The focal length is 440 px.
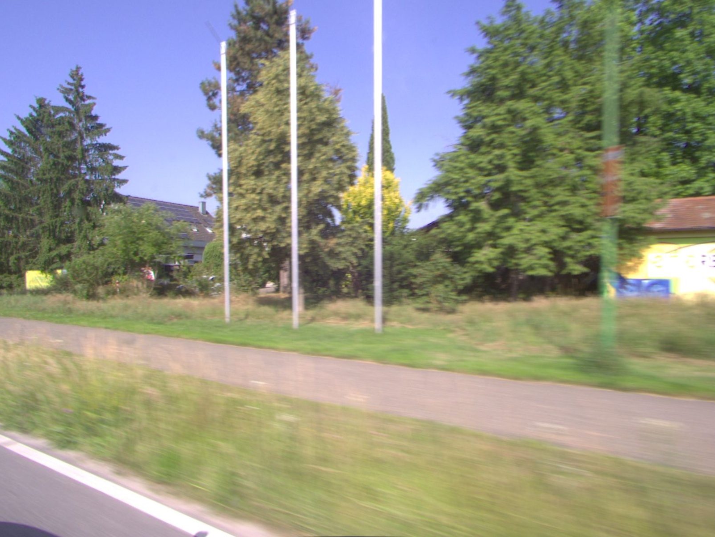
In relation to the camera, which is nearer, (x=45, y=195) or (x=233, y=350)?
(x=233, y=350)

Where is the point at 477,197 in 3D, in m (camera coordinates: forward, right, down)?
(15.22, 4.11, -2.34)

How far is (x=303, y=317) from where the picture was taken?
1389 cm

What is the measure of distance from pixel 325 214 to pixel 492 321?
7.36 meters

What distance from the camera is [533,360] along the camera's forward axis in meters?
7.04

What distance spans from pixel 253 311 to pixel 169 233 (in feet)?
30.0

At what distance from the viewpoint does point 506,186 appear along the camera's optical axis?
44.0ft

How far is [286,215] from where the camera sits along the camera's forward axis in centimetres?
1358

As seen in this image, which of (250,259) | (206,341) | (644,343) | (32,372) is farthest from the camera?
(250,259)

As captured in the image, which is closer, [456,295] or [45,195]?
[456,295]

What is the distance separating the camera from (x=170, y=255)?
21402 mm

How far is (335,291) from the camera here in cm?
2586

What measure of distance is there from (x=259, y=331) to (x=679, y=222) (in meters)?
14.3

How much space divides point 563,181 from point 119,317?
15.3 m

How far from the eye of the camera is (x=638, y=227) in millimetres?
14602

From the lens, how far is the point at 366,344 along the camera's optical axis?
348 inches

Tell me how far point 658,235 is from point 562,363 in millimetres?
11705

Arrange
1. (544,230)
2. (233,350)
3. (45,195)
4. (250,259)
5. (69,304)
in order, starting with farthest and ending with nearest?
1. (45,195)
2. (69,304)
3. (250,259)
4. (544,230)
5. (233,350)

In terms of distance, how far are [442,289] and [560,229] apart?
13.7 ft

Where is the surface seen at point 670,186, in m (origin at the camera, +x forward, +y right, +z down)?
(17.06, 11.98, -3.00)

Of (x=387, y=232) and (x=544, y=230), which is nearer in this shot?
(x=544, y=230)

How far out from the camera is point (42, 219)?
3533cm

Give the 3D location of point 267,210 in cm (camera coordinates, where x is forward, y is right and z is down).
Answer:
(1359, -280, -174)
